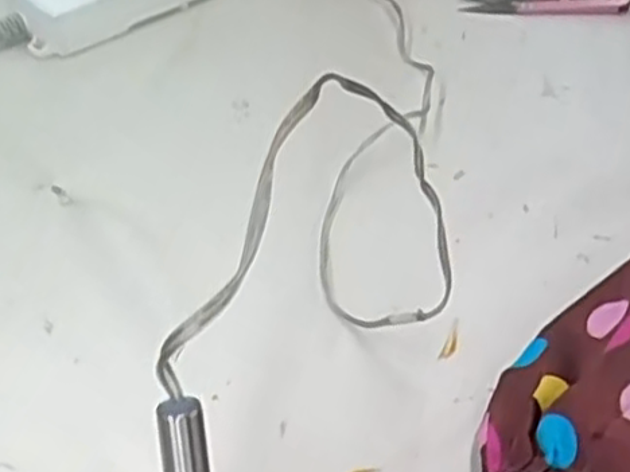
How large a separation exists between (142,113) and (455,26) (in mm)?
196

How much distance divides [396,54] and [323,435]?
0.856ft

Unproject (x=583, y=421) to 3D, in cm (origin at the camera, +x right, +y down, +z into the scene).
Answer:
(7.6, 5.2, 23.4)

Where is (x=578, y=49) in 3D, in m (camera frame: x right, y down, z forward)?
(0.151, -0.107, 0.465)

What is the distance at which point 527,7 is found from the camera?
50.8cm

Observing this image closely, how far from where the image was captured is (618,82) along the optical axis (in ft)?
1.419

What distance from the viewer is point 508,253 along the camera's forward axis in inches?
14.23

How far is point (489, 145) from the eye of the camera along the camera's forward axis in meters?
0.411

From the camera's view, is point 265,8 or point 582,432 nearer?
point 582,432

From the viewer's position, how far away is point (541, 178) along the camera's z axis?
0.390m

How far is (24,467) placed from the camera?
30.2 cm

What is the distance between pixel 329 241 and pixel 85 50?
233 mm

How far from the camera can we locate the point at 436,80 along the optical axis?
45.4cm

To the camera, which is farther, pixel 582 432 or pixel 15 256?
pixel 15 256

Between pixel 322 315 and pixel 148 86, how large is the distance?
0.675ft

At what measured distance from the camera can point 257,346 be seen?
33.6cm

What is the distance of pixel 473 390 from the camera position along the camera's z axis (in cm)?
30.8

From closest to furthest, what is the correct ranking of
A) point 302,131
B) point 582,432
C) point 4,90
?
point 582,432 < point 302,131 < point 4,90

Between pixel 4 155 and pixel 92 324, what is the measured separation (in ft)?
0.431

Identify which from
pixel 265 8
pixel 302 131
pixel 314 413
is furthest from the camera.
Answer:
pixel 265 8

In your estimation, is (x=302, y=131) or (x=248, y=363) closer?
(x=248, y=363)

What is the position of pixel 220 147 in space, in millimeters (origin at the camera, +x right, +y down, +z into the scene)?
(-49, -46, 435)

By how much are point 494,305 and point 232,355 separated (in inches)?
4.23
